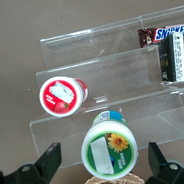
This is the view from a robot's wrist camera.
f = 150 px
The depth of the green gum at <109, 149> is 14 cm.
